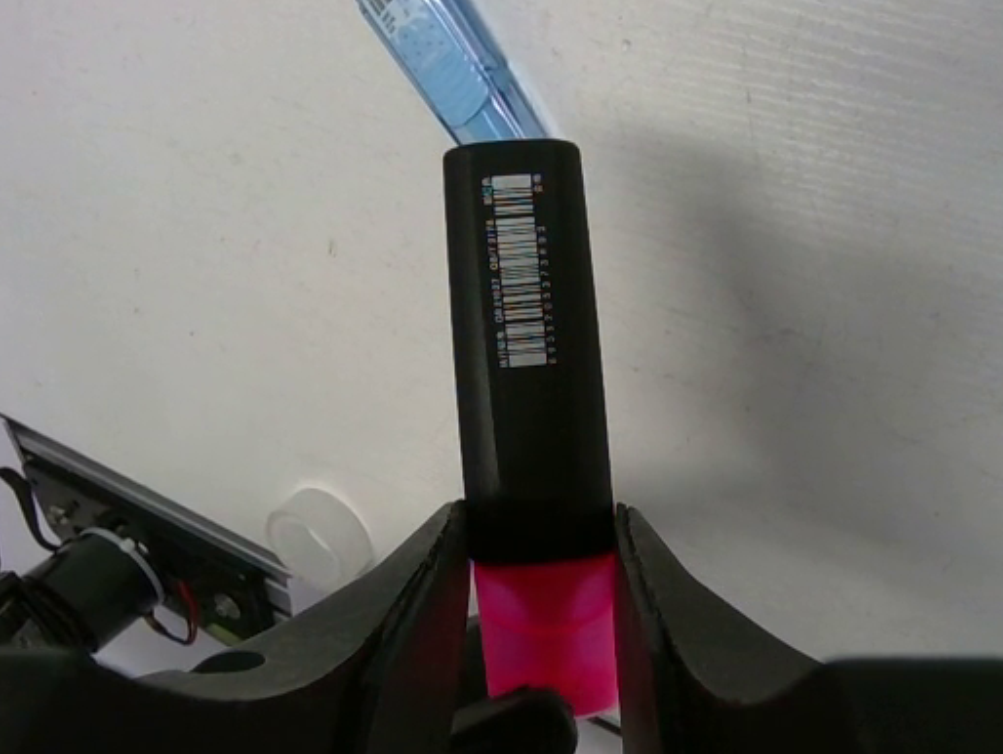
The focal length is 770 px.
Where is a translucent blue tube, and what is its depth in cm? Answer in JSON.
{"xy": [412, 0], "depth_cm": 20.4}
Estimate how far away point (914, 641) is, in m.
0.261
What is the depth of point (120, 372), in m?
0.402
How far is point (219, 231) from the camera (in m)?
0.307
